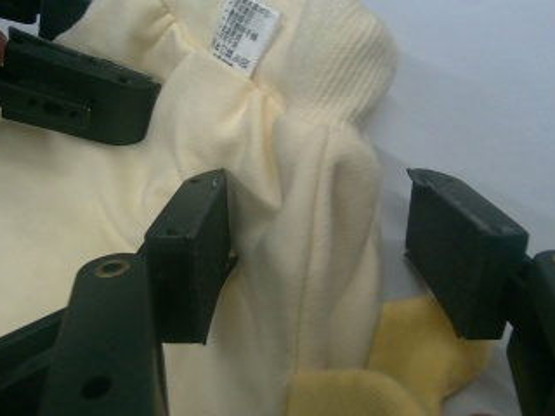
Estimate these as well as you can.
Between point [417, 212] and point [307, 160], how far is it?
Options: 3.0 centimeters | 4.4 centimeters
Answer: 3.0 centimeters
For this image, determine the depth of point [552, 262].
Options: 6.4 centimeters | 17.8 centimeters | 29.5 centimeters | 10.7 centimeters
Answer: 6.4 centimeters
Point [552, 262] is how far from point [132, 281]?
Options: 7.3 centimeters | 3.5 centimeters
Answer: 7.3 centimeters
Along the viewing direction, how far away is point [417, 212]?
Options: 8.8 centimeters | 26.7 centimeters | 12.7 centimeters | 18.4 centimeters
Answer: 8.8 centimeters
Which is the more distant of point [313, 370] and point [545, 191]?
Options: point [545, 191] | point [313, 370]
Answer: point [545, 191]
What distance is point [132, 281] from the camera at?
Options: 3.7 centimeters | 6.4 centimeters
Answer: 6.4 centimeters
